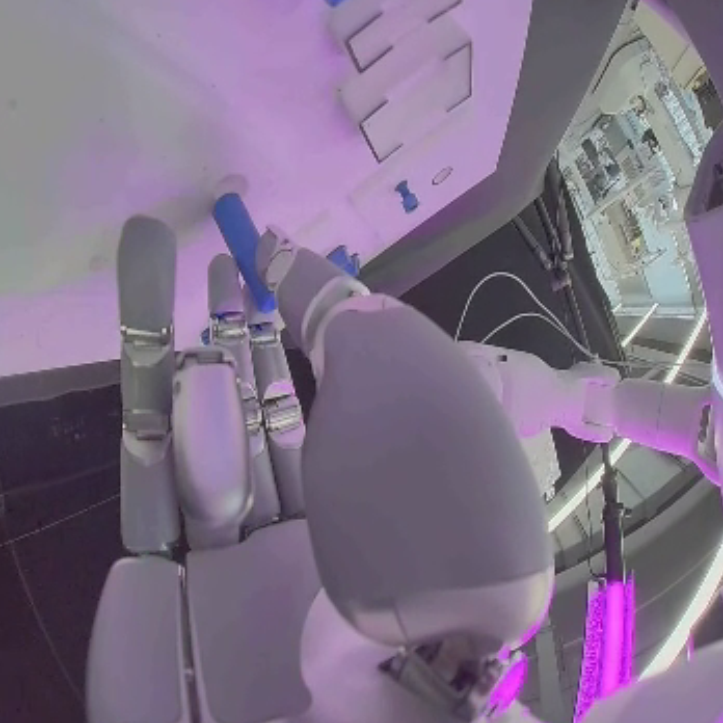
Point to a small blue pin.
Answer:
(242, 250)

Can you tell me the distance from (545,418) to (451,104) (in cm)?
39.4

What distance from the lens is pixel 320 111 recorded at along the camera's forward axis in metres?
0.118

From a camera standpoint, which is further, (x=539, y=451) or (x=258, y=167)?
(x=539, y=451)

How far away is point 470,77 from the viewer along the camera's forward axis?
11.4 centimetres

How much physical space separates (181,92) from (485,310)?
78.4 cm

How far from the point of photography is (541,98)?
0.636 ft

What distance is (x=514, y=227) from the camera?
680 mm

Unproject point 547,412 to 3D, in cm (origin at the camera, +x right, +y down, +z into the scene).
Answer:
(29.2, 6.5, 38.5)

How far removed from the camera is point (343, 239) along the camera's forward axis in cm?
25.8

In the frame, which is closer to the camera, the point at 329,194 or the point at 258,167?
the point at 258,167

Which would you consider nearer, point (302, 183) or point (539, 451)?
point (302, 183)

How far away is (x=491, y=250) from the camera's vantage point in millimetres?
707

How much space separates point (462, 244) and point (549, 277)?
29.7 cm

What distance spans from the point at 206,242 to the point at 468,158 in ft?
0.802

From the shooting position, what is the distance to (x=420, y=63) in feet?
0.331

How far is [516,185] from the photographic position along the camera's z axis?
1.342 feet

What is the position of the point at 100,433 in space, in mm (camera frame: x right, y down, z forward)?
(-630, 149, 485)
